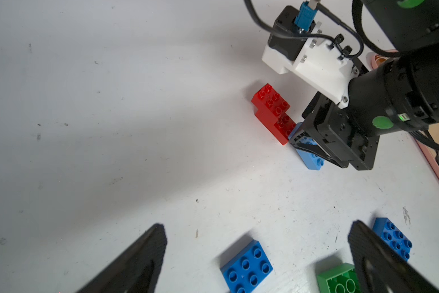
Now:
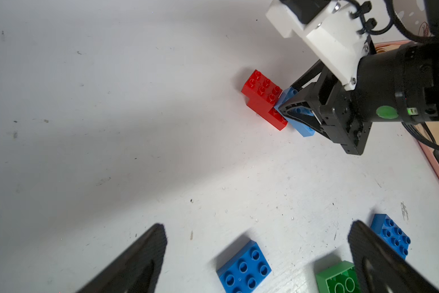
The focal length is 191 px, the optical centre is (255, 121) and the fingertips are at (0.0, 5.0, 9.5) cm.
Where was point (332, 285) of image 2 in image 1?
[332, 286]
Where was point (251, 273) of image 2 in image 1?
[253, 270]
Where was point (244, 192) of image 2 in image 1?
[247, 193]
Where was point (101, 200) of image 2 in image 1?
[113, 198]
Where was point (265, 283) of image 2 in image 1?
[267, 282]
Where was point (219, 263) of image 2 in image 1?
[223, 261]
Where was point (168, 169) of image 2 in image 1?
[176, 171]
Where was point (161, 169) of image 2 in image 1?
[169, 170]
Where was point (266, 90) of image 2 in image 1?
[274, 103]
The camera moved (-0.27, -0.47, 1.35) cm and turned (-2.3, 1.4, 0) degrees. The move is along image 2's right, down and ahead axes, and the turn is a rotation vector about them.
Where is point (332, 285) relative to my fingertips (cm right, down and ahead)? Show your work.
In image 1: (332, 286)
Lens distortion: small
Corrected for the turn = (332, 286) rotated by (2.3, -1.4, 0) degrees = (324, 272)
Disparity in y = 272 − 285 = -13 px
Pixels from centre = 272 − 121 = 151 px
Depth = (focal length × move down − pixels from centre × move ahead) ÷ disparity = (191 × (-0.47) − 151 × 1.35) ÷ (-13) = (-89.77 − 203.85) ÷ (-13) = -293.62 ÷ (-13) = 22.6 cm
Right of the camera ≈ 9.1 cm
Down from the camera ≈ 18.1 cm
From the fingertips = (right, down, depth) − fingertips = (9.1, 18.1, 22.6) − (0.0, 5.0, 9.5) = (9.1, 13.1, 13.1) cm
If I closed now, would that point be between the fingertips? no
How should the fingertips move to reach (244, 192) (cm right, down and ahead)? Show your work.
In image 1: (247, 193)
Lens distortion: small
Corrected for the turn = (247, 193) rotated by (2.3, -1.4, 0) degrees = (242, 184)
Disparity in y = 184 − 192 = -8 px, too small to triangulate
Estimated depth ≈ 24.3 cm
Right of the camera ≈ -1.4 cm
Down from the camera ≈ 8.3 cm
From the fingertips = (right, down, depth) − fingertips = (-1.4, 8.3, 24.3) − (0.0, 5.0, 9.5) = (-1.4, 3.3, 14.8) cm
If I closed now, would that point be between the fingertips? no
